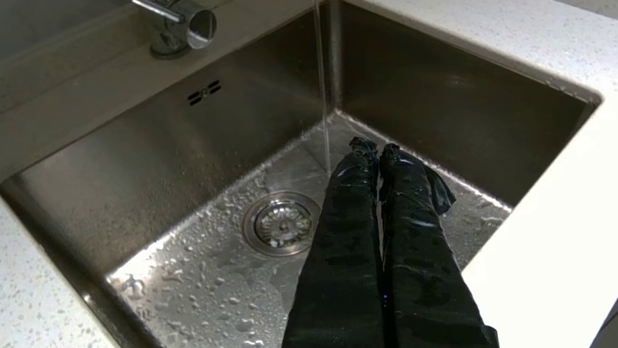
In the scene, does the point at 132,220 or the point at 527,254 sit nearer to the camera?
the point at 527,254

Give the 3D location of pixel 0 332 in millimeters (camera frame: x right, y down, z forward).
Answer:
(-231, 119, 351)

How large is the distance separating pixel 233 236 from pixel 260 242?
0.04m

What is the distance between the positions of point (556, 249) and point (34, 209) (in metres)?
0.51

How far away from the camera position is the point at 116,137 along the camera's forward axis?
538 mm

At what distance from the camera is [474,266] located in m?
0.35

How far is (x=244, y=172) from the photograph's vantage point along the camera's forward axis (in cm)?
72.1

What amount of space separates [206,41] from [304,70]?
0.21 meters

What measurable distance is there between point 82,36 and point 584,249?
0.57 meters

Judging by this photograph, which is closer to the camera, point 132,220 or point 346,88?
point 132,220

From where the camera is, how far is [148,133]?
0.57 meters

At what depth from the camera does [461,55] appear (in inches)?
23.09

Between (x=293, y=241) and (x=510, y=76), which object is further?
(x=293, y=241)

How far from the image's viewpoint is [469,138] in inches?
25.29

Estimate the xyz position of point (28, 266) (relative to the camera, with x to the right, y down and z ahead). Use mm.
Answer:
(-233, 78, 391)

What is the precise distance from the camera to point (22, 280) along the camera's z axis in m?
0.38

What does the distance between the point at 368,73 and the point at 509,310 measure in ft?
1.57

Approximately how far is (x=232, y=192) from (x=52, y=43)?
0.974ft

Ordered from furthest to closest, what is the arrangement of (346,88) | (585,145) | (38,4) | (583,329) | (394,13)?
(346,88) > (394,13) > (38,4) > (585,145) > (583,329)

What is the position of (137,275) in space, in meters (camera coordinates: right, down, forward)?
(-0.224, 0.135, 0.611)

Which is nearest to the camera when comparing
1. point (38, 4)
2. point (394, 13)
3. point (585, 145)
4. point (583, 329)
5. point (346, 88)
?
point (583, 329)

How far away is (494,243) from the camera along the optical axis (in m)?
0.36

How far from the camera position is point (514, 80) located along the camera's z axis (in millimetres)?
547
